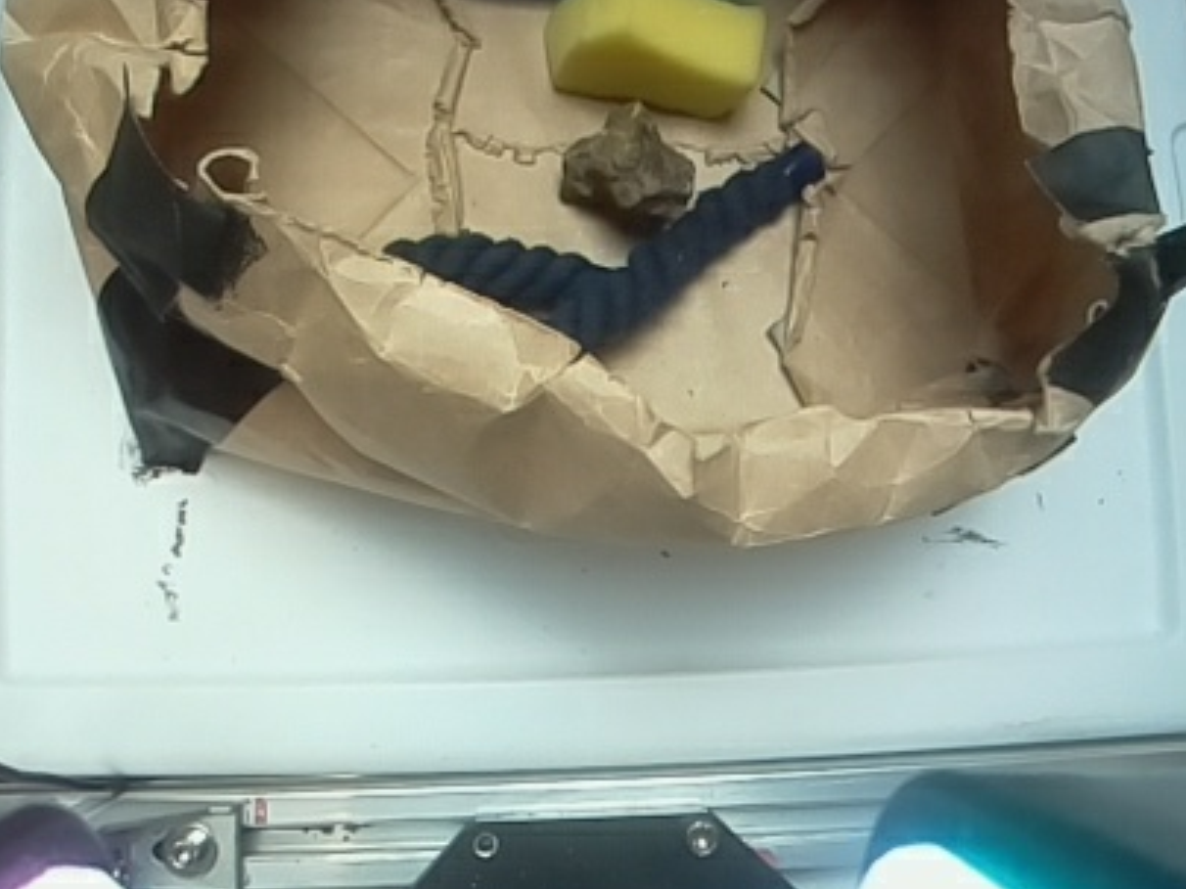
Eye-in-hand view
In a top-to-bottom list of what's in the photo, would the rock be placed after the white lid? Return JSON.
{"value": "no"}

When a scanner sweeps this picture from top to bottom, does it reach the rock later than the white lid? Return JSON.
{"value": "no"}

